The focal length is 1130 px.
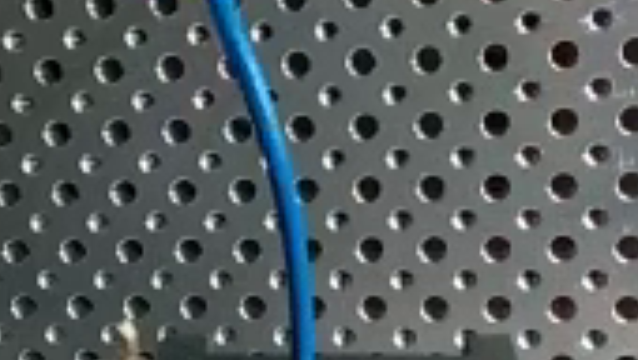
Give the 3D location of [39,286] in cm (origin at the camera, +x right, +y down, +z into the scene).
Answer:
(-9.5, 3.6, 38.2)

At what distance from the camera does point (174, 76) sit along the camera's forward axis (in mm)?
359

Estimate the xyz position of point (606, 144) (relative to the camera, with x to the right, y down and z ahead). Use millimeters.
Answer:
(86, -11, 340)

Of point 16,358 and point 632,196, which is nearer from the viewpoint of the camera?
point 632,196

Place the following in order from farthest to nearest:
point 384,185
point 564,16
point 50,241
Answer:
point 50,241 > point 384,185 > point 564,16

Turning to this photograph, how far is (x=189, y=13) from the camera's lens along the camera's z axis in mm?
349

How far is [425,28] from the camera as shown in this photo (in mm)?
339

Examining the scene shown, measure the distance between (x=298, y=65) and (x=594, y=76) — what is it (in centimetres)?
9.0

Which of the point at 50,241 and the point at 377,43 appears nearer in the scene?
the point at 377,43

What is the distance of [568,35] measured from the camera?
334 millimetres

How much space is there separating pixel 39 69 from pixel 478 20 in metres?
0.14

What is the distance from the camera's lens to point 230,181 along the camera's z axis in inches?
14.22

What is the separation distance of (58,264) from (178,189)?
0.162 feet

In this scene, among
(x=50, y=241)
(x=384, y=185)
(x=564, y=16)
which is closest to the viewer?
(x=564, y=16)

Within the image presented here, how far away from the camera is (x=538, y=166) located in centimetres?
34.5

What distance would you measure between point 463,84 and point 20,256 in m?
0.16

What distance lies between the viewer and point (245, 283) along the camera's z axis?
37.0 centimetres

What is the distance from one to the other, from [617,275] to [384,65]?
9.7 centimetres

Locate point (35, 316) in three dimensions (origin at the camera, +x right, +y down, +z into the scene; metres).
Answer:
(-0.097, 0.047, 0.385)

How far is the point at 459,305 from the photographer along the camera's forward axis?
360mm

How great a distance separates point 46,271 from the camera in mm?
381

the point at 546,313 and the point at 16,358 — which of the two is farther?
the point at 16,358
